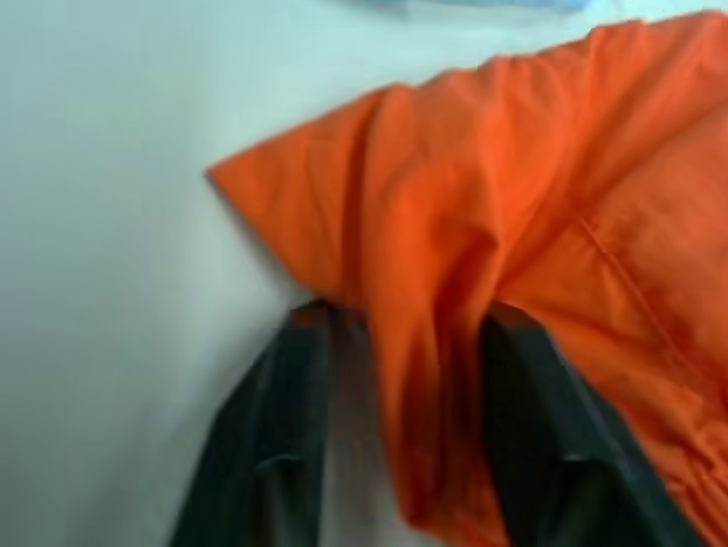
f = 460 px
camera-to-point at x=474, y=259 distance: 8.7 cm
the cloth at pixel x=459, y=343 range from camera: 8.3 cm
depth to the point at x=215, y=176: 9.6 cm
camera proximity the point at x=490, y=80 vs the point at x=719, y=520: the point at x=719, y=520
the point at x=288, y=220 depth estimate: 9.1 cm
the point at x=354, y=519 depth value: 8.9 cm
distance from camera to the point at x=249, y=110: 11.5 cm
